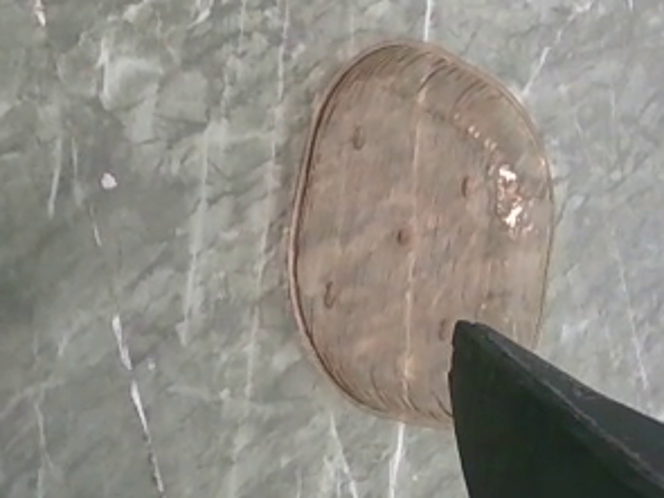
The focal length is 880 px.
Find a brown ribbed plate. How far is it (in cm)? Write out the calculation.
Position in the image: (422, 217)
Endpoints: (396, 418), (445, 52)
Apparent size = √((445 − 396)² + (418 − 52)²) = 369 px
Real size ≈ 15.6 cm
Depth = focal length × real size ÷ apparent size = 880 × 15.6 ÷ 369 = 37.2 cm
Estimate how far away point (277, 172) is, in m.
0.323
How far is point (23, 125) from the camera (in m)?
0.266
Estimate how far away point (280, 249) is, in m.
0.323
